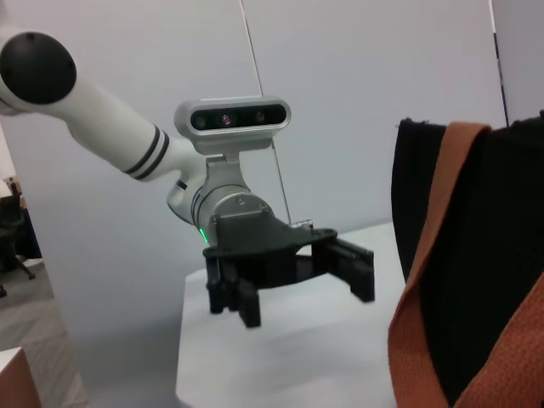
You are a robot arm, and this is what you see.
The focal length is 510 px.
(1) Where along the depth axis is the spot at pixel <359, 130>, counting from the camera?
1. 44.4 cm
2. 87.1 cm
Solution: 2
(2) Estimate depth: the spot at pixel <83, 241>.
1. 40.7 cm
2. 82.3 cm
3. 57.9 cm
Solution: 2
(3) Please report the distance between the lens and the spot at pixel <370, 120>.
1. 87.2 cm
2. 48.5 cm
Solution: 1
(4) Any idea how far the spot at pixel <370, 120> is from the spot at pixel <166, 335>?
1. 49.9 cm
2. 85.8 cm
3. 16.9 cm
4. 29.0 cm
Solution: 1
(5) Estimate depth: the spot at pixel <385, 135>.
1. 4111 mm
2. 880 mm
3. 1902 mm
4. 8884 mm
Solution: 2
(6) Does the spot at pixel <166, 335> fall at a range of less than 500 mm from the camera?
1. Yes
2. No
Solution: 2
